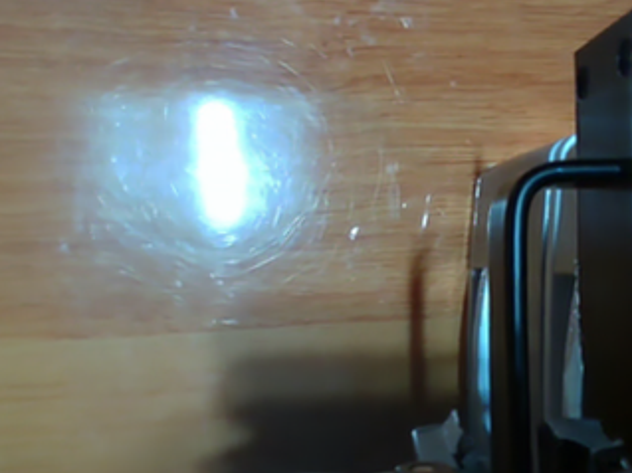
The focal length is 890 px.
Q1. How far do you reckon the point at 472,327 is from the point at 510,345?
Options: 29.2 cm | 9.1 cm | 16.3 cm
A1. 16.3 cm

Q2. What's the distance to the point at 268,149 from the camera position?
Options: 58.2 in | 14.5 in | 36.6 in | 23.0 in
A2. 14.5 in

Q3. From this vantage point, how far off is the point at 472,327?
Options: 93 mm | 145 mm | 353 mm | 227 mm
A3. 353 mm

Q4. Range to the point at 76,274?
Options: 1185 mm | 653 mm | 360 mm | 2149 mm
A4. 360 mm

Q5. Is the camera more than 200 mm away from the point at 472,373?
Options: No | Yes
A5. Yes

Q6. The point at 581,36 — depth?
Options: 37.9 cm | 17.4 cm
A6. 37.9 cm

